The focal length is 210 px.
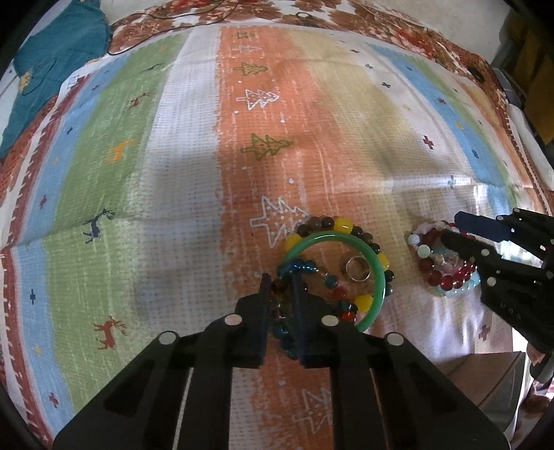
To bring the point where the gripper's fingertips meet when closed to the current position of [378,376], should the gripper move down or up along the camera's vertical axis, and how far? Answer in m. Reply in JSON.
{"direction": "down", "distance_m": 0.018}

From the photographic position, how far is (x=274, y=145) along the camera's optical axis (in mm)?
166

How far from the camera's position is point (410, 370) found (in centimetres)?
4.8

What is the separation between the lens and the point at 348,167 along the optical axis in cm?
16.5

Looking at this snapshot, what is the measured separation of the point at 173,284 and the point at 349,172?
155 mm

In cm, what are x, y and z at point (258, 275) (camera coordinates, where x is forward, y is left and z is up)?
(13.2, 1.4, -3.0)

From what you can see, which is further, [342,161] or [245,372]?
[342,161]

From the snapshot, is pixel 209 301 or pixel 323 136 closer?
pixel 209 301

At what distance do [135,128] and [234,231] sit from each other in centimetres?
15.4

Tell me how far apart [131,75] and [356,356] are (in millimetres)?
393

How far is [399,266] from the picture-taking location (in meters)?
0.14

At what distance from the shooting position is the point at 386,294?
5.33 inches

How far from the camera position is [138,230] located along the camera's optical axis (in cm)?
12.5

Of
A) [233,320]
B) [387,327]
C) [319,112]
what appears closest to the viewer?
[233,320]

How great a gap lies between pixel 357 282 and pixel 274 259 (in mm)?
61

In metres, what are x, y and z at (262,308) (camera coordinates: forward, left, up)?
(0.088, 0.008, -0.035)

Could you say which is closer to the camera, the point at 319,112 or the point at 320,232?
the point at 320,232

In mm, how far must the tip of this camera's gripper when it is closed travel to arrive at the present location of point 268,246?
26

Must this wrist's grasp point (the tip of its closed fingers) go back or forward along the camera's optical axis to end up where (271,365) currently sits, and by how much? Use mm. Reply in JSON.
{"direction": "back", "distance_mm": 20}

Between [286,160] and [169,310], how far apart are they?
13.7cm

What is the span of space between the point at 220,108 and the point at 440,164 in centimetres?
24.2

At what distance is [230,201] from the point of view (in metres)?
0.14

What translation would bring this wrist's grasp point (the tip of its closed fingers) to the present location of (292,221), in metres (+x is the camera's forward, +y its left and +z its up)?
(0.017, -0.008, 0.040)

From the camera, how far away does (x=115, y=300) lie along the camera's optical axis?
0.354ft

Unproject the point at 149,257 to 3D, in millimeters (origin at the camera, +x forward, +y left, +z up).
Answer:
(121, 87, -19)

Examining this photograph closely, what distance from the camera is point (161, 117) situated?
165mm

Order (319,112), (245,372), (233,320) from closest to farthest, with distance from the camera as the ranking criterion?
(233,320) → (245,372) → (319,112)
